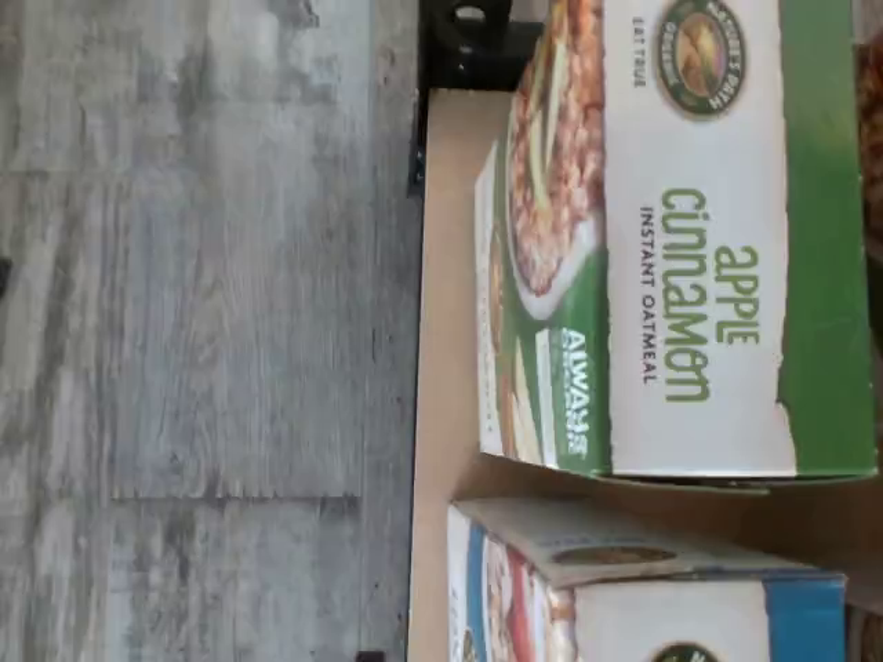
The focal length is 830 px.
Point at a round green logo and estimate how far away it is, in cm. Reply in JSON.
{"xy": [700, 42], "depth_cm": 19.2}
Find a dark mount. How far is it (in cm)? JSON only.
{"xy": [473, 48], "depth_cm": 36.2}
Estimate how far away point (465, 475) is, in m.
0.379
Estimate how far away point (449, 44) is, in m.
0.366
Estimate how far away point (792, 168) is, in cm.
19.1
